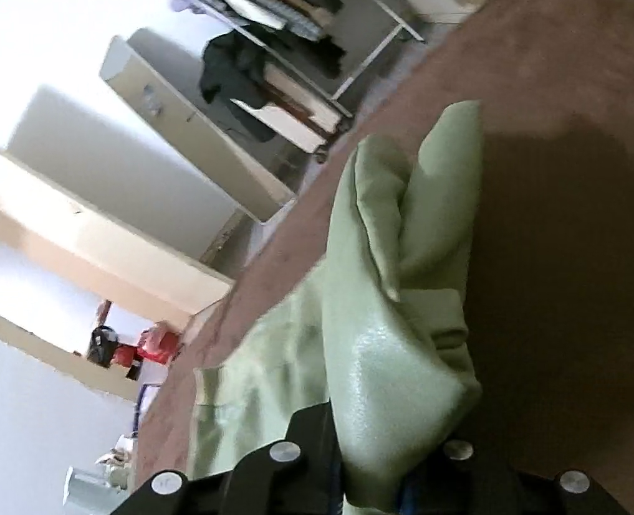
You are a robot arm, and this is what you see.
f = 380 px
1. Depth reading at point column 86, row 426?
4.9 feet
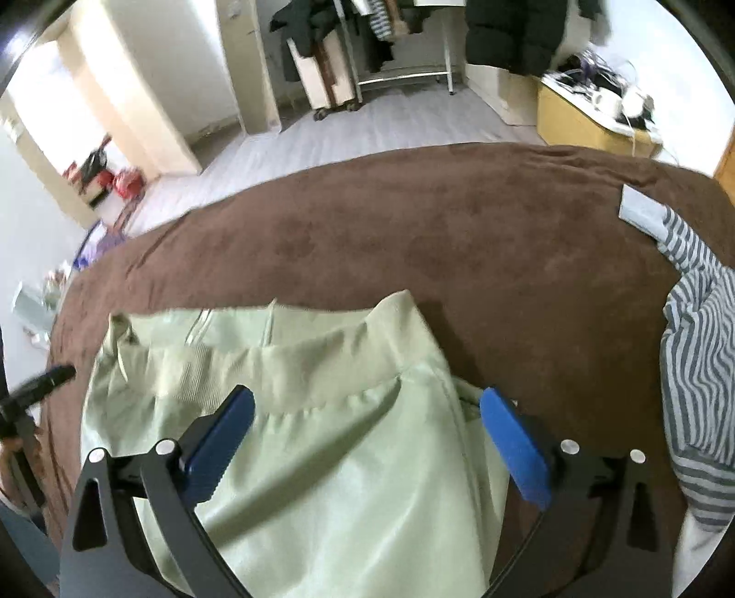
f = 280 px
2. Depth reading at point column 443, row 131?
3.6 feet
